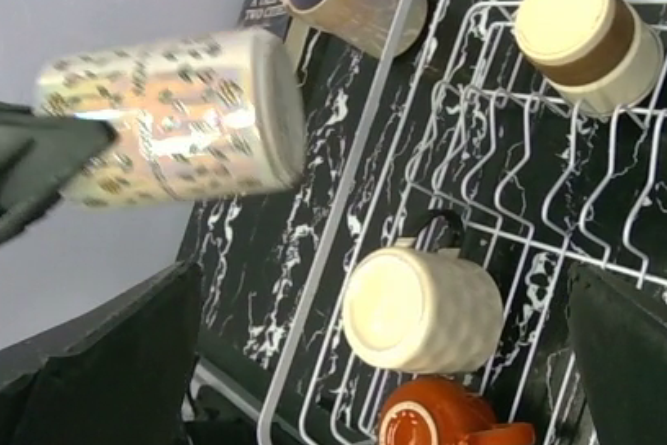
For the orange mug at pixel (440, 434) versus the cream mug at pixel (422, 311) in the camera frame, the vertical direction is down.
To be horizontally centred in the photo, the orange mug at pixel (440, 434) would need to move left.
